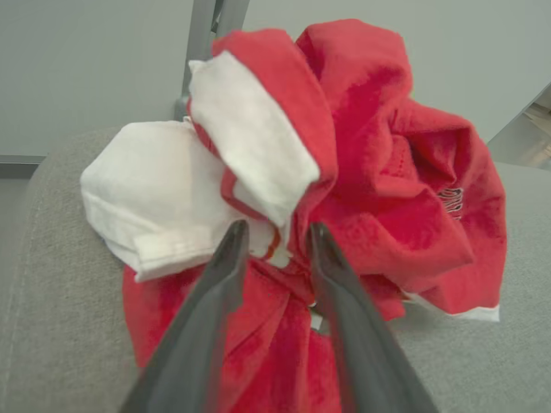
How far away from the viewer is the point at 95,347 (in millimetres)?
133

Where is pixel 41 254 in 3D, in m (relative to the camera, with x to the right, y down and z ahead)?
(-0.144, 0.030, 0.165)

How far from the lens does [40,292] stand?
0.491 ft

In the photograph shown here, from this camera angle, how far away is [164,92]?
0.494 m

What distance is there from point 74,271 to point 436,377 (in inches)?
8.68

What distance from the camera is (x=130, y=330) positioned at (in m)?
0.135

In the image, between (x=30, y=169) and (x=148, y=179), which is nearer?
(x=148, y=179)

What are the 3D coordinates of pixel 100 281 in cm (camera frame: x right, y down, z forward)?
(-9.8, 4.2, 15.3)

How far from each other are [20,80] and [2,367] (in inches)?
18.04

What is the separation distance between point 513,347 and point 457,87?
722 millimetres

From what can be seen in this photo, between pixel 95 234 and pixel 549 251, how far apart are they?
0.434m

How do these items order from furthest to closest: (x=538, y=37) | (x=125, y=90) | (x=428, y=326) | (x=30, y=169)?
(x=538, y=37) > (x=30, y=169) > (x=125, y=90) > (x=428, y=326)

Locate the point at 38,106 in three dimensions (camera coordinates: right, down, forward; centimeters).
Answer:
(-38.9, -16.5, 43.7)

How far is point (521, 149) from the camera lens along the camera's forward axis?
217.7cm

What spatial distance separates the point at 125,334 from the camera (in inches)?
5.42

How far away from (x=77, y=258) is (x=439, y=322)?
0.237m

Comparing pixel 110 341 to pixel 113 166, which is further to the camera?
pixel 113 166

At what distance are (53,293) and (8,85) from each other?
1.457 ft

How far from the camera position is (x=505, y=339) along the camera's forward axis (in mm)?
202

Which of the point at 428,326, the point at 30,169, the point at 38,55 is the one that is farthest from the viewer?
the point at 30,169

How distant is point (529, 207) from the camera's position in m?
0.357

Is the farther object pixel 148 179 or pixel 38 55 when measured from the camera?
pixel 38 55

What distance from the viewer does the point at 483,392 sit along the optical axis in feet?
0.551
